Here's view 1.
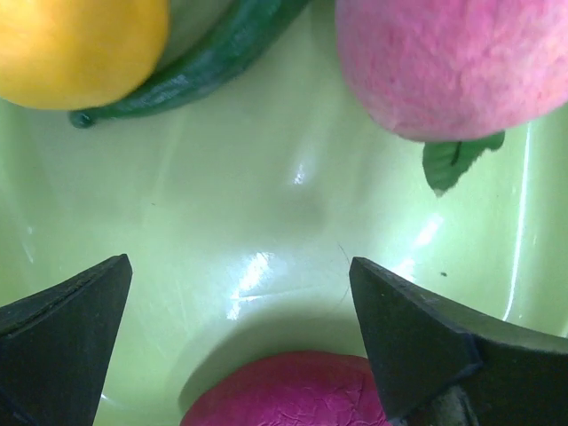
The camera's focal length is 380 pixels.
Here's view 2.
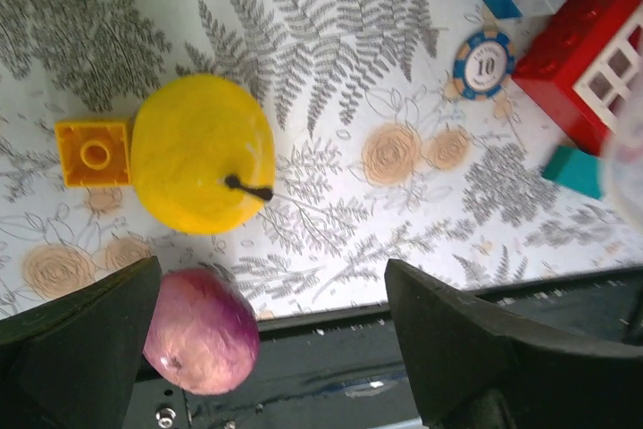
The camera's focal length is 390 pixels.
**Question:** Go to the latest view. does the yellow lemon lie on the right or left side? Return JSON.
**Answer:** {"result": "left"}

